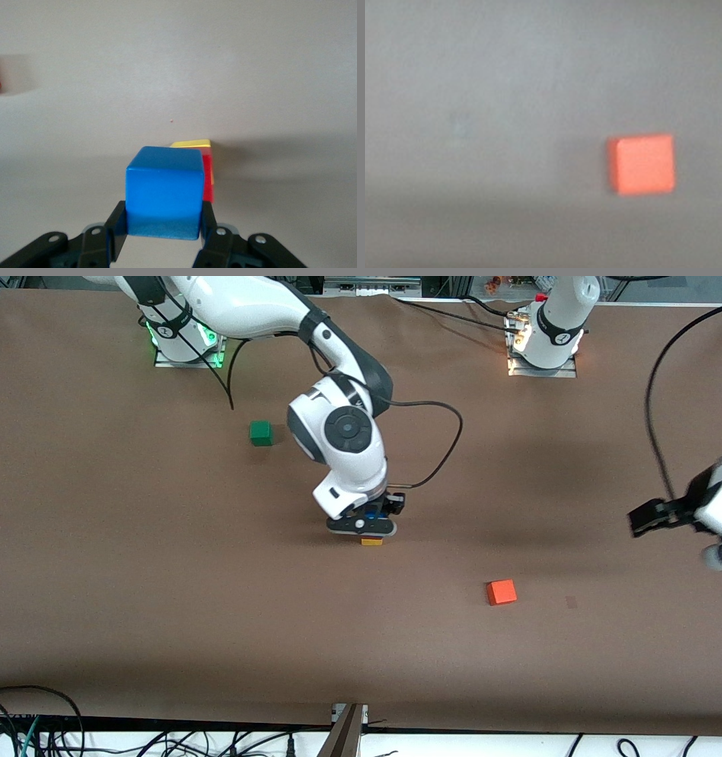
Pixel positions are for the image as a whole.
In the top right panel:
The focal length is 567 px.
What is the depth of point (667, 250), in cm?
56.3
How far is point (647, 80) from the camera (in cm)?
54.4
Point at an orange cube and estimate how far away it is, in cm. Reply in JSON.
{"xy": [644, 165], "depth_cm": 50.9}
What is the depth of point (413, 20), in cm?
55.0
